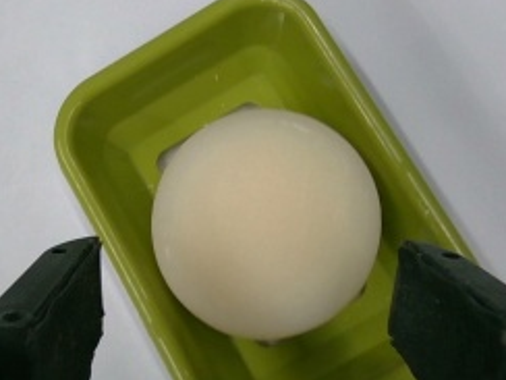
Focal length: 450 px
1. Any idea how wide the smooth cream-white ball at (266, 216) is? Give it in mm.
63 mm
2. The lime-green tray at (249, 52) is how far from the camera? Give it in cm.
15.6 cm
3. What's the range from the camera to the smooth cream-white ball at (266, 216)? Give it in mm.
119 mm
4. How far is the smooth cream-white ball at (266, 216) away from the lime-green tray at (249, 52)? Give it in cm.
6.9 cm
